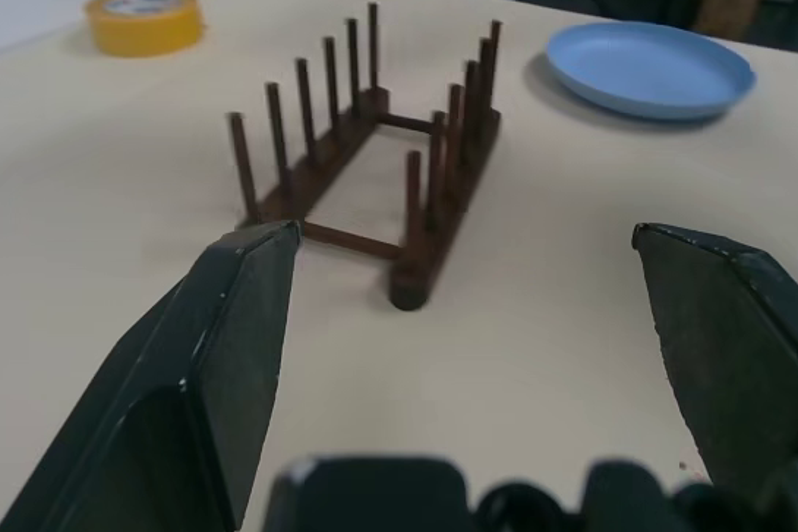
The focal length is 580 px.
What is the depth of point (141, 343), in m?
0.06
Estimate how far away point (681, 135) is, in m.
0.46
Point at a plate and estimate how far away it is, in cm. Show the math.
Pixel: (644, 71)
Edges: (548, 56), (753, 85)
Apparent size = sqrt((753 - 548)^2 + (85 - 56)^2) = 207 px
Real size ≈ 17.5 cm
Depth = focal length * real size / apparent size = 580 * 17.5 / 207 = 49.0 cm
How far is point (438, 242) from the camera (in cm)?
31.9
